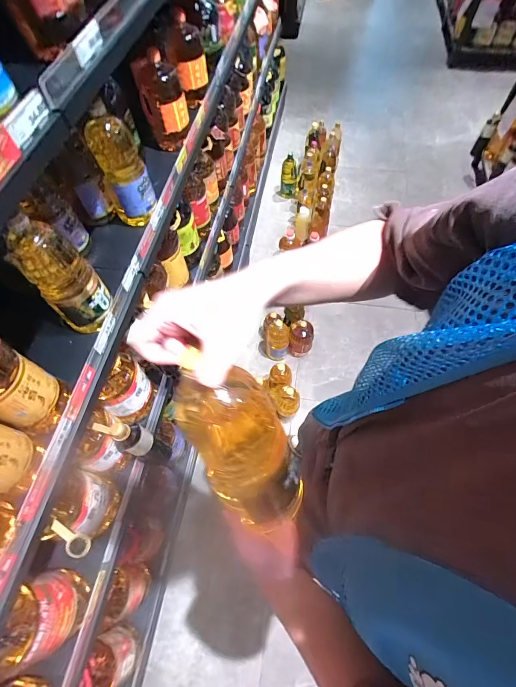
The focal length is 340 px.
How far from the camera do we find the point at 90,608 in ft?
2.684

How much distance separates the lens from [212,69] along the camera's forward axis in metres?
1.257

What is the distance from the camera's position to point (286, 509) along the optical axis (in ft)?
1.454

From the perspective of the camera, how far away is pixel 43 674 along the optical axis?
0.748 metres

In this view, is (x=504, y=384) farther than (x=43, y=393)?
No

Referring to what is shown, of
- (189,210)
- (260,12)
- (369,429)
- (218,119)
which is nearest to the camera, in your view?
(369,429)

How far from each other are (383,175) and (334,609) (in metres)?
2.467

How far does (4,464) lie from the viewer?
1.690 feet

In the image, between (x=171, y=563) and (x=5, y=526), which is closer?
(x=5, y=526)

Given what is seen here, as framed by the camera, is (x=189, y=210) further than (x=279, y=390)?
No

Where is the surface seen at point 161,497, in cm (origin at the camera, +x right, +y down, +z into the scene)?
(-33.9, 54.2, 119.9)

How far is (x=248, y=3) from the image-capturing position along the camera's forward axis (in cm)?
171.4

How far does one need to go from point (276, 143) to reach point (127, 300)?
2.191 meters

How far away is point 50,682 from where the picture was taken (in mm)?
747

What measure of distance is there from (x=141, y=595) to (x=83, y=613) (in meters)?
0.362

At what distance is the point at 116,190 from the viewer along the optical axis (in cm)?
82.6

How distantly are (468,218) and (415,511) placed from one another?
22.6 centimetres

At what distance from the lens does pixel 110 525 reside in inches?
35.77

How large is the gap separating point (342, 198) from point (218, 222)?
106.4cm

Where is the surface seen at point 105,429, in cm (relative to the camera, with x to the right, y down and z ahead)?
(-36.3, 20.6, 80.9)

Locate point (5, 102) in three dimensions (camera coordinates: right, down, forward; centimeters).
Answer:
(-35.6, -34.0, 48.0)

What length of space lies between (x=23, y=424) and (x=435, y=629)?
63.7cm

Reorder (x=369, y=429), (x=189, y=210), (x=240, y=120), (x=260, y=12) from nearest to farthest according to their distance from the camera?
(x=369, y=429), (x=189, y=210), (x=240, y=120), (x=260, y=12)
